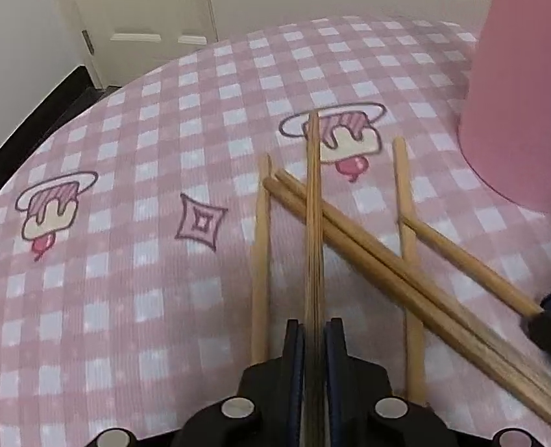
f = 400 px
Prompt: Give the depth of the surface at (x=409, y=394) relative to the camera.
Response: Around 11.8 cm.

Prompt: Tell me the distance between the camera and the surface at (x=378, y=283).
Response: Around 14.2 cm.

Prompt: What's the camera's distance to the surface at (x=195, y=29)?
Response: Around 112.4 cm.

